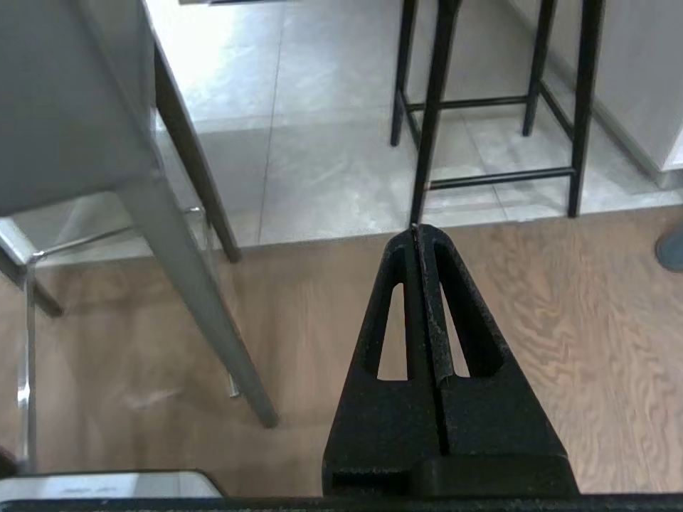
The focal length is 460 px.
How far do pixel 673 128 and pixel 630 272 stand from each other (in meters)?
0.349

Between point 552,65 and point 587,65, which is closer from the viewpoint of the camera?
point 587,65

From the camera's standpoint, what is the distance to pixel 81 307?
1.059 metres

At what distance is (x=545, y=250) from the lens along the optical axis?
1.035 metres

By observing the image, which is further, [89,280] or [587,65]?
[89,280]

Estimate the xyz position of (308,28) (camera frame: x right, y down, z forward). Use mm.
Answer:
(-142, -1005, 2035)

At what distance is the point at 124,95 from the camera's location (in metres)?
0.381

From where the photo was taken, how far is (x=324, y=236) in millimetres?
1140

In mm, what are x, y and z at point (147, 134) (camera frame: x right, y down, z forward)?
(-168, -107, 415)

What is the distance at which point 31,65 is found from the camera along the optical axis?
333 millimetres

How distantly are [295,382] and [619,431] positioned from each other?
0.584 meters

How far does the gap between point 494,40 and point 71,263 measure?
1.707m

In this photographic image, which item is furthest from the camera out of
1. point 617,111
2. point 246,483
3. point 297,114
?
point 297,114

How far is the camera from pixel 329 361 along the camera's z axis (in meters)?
0.904

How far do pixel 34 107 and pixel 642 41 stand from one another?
1.265m

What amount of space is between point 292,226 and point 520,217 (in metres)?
0.574

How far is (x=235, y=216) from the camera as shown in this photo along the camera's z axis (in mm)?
1221

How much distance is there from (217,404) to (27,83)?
66.1 centimetres

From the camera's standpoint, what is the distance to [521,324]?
2.978 feet

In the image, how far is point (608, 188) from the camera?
3.809ft

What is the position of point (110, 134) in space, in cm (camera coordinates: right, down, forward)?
(-18.5, -9.8, 38.6)

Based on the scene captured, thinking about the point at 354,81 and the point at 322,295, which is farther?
the point at 354,81

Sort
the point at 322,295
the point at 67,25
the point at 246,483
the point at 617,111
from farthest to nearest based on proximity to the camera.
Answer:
the point at 617,111, the point at 322,295, the point at 246,483, the point at 67,25
